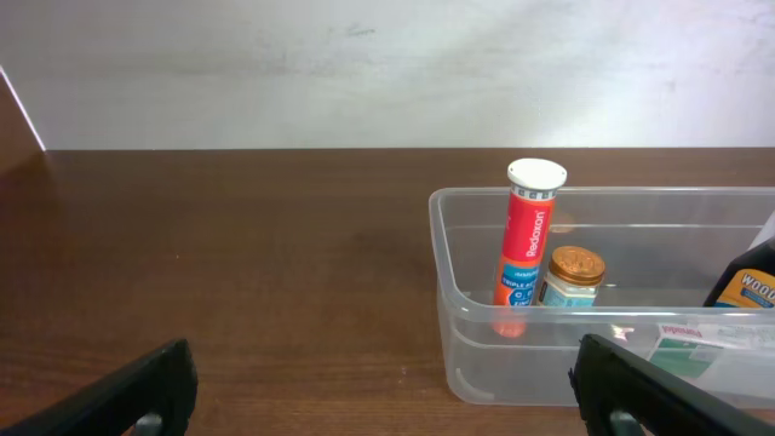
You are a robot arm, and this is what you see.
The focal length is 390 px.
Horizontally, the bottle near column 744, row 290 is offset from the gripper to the right.
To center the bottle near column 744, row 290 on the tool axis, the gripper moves 10.0 inches to the right and 3.8 inches down.
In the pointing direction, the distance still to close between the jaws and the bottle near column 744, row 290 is 6.2 inches.
